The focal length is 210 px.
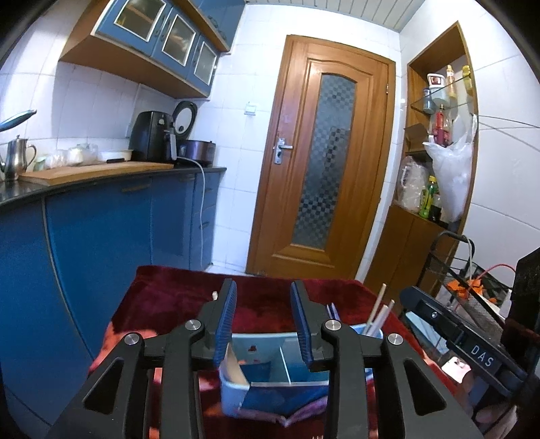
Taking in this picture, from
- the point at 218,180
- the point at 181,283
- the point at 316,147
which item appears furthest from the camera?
the point at 218,180

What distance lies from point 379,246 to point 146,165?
54.99 inches

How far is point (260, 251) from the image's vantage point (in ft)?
5.088

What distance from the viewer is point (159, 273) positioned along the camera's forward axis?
1.368 feet

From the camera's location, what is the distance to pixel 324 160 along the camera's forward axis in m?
1.309

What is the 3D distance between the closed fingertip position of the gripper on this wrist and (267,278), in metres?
0.374

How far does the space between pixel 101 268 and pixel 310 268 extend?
1.340 metres

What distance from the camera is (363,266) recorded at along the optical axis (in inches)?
57.89

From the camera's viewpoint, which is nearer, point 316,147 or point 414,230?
point 414,230

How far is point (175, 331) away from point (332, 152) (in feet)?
4.684

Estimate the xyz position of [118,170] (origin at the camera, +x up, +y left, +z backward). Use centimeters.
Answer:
(18.6, 44.9, -50.2)

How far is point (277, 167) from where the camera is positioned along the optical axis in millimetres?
1359

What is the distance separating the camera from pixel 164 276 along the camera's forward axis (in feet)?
1.356

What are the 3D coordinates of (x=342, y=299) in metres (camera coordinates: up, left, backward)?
(-0.162, -0.183, -0.454)

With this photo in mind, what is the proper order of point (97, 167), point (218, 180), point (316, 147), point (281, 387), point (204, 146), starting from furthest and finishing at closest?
point (218, 180), point (316, 147), point (204, 146), point (97, 167), point (281, 387)

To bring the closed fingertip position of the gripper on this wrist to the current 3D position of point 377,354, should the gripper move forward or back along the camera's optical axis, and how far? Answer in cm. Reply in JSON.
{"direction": "back", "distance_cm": 6.8}

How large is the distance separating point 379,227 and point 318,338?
1.521m

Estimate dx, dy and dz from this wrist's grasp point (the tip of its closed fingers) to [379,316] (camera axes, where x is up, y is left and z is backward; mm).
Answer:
(-71, -141, -84)

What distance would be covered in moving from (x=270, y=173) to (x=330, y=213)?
1.644 ft

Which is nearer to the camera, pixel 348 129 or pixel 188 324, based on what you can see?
pixel 188 324

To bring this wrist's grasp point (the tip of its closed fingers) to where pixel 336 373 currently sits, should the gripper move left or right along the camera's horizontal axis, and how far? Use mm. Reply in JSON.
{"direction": "right", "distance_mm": 23}

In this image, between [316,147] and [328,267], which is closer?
[316,147]

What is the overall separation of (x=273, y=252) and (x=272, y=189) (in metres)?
0.463

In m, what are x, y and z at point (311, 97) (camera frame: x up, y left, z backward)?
(0.903, -0.310, -1.183)

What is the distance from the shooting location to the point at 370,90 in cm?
109.5

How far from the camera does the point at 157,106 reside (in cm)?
112.2

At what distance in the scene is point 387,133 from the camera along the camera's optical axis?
3.850ft
